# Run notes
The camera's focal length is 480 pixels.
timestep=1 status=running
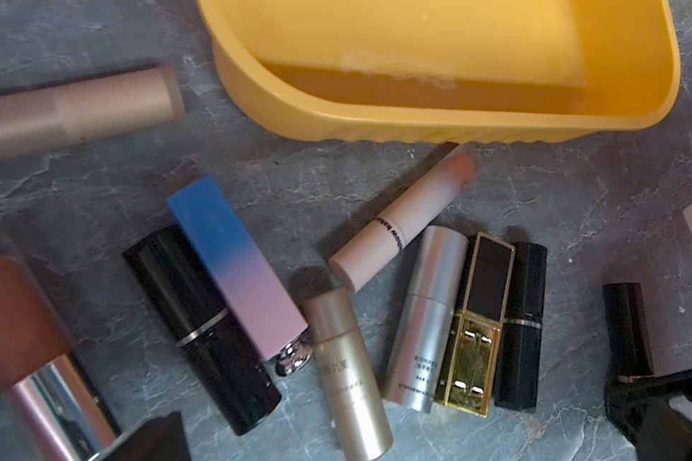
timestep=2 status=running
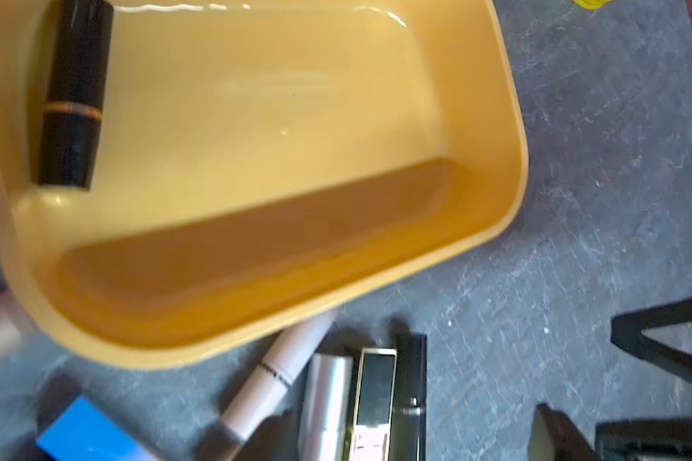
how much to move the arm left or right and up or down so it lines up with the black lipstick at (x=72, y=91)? 0.140 metres left and 0.025 metres up to line up with the black lipstick at (x=72, y=91).
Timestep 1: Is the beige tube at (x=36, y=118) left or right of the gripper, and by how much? 0.133 metres left or so.
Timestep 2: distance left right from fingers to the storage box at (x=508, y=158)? Just about 0.058 metres right.
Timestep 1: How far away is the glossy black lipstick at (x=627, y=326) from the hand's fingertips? My estimate: 0.220 metres.
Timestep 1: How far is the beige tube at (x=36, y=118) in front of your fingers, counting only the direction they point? I'd say 0.096 metres.
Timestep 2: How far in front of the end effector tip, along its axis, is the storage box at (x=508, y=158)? Estimated 0.199 metres.
